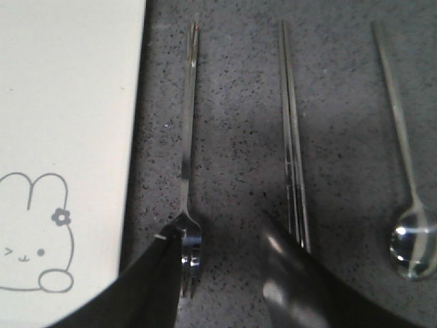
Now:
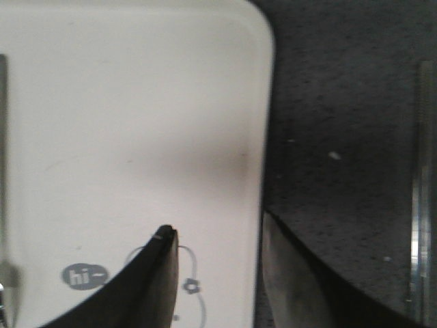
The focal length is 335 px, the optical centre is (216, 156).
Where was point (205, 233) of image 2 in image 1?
[80, 163]
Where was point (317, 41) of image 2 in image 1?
[190, 2]
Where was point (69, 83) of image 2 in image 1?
out of view
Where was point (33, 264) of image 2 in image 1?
out of view
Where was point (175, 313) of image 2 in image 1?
[41, 246]
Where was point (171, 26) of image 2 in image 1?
out of view
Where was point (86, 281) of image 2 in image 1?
out of view
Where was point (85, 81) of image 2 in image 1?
out of view
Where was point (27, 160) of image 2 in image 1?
out of view
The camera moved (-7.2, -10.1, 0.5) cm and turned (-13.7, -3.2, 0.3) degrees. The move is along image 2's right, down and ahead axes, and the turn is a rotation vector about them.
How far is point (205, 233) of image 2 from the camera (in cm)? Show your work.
Same point in image 1: (80, 163)
Lens distortion: small
Corrected for the turn = (80, 163) rotated by (13.7, 3.2, -0.3) degrees = (98, 83)
Disparity in y = 83 - 233 = -150 px
Pixels from centre = 83 - 156 = -73 px
Depth = (focal length * move down - pixels from centre * move ahead) / disparity = (335 * (-10.1) - (-73) * 0.5) / (-150) = (-3383.5 - (-36.5)) / (-150) = -3347 / (-150) = 22.3 cm
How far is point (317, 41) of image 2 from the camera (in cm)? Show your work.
Same point in image 1: (190, 2)
Lens distortion: small
Corrected for the turn = (190, 2) rotated by (13.7, 3.2, -0.3) degrees = (205, -109)
Disparity in y = -109 - 41 = -150 px
Pixels from centre = -109 - 156 = -265 px
Depth = (focal length * move down - pixels from centre * move ahead) / disparity = (335 * (-10.1) - (-265) * 0.5) / (-150) = (-3383.5 - (-132.5)) / (-150) = -3251 / (-150) = 21.7 cm
